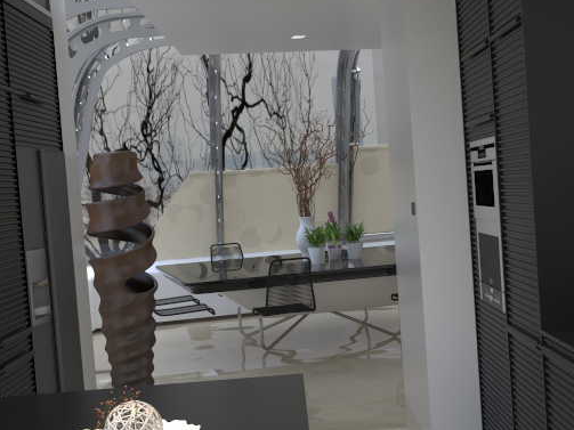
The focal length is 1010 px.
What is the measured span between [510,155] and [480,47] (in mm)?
651

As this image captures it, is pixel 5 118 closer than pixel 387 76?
Yes

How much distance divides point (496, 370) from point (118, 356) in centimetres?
324

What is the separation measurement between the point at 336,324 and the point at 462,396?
5363 millimetres

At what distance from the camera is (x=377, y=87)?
12.2 metres

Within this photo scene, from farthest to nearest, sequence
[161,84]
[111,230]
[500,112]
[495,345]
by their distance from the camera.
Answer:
[161,84] > [111,230] > [495,345] > [500,112]

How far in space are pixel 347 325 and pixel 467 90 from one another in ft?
18.5

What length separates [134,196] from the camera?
723 centimetres

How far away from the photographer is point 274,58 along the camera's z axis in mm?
11737

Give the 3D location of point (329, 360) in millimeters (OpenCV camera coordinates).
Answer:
(359, 1237, 8528)

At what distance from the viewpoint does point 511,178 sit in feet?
14.2

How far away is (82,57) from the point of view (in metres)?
9.87

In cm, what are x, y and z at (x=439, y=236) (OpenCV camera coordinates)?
(81, 12, 536)

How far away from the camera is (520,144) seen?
162 inches

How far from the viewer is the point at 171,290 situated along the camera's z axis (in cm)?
1167

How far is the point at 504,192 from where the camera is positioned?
4.48m

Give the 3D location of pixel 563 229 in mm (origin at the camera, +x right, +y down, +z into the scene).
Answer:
(1087, 58, 3942)

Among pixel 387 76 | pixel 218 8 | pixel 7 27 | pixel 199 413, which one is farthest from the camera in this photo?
pixel 218 8

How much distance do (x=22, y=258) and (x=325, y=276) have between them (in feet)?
12.6

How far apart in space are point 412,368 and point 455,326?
92 cm

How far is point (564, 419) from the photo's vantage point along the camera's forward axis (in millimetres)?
3731

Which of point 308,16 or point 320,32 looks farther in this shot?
point 320,32
